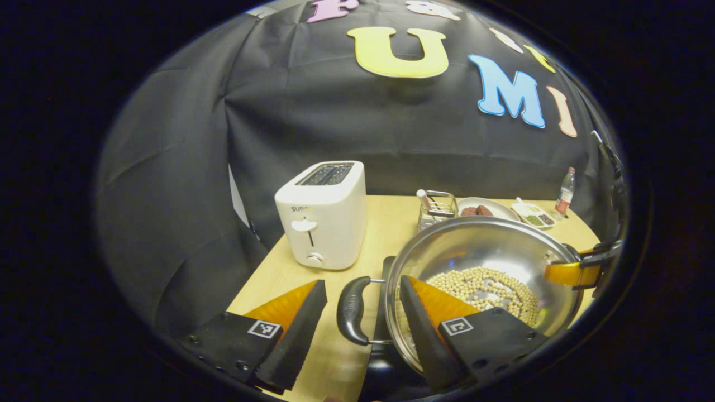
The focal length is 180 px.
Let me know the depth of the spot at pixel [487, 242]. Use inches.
9.3 in.
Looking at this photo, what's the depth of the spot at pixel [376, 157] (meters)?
Close to 0.560 m.
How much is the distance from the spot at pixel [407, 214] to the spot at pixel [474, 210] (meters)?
0.213 m
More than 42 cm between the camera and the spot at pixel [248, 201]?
yes
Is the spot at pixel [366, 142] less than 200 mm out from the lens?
no
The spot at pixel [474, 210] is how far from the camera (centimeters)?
45.6 cm or so.
